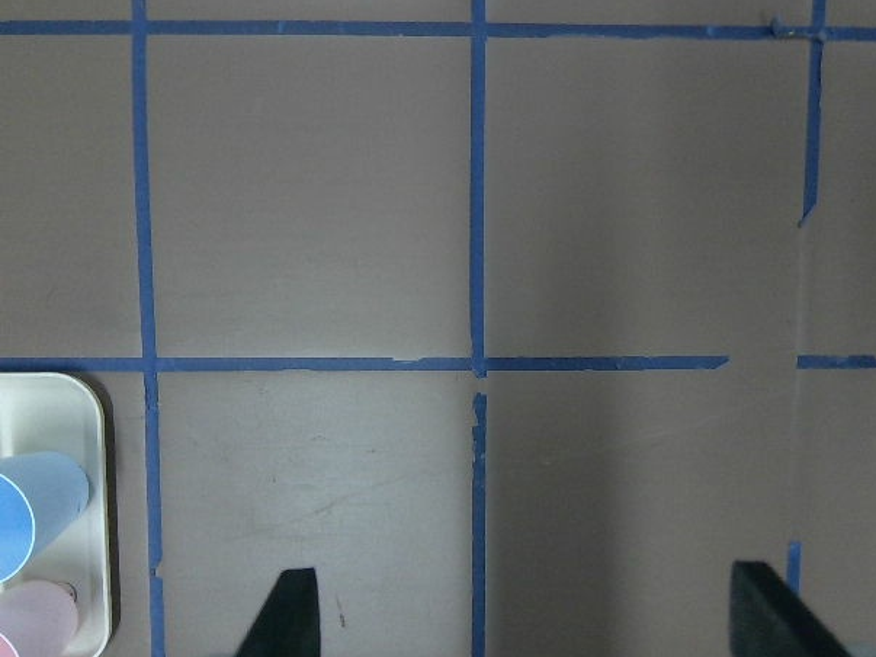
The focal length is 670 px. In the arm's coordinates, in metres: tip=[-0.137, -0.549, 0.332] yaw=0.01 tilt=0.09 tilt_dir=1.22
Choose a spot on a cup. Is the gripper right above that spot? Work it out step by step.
Cup: pixel (44, 486)
Where the gripper would land: (475, 401)
Gap right in the picture ≈ -0.283 m
Gap up in the picture ≈ -0.043 m
Picture right, in the arm's axes = (cos(yaw), sin(yaw)) = (cos(0.01), sin(0.01)) = (1.000, 0.010)
Picture up, in the arm's axes = (-sin(yaw), cos(yaw)) = (-0.010, 1.000)
Move = gap right * picture right + gap up * picture up = -0.283 * (1.000, 0.010) + (-0.043) * (-0.010, 1.000) = (-0.283, -0.046) m
New position = tip + move = (-0.137, -0.549) + (-0.283, -0.046) = (-0.420, -0.595) m
Distance to move = sqrt((-0.283)^2 + (-0.046)^2) = 0.287 m
Lined up (within 0.02 m)? 0.287 >= 0.02, so no
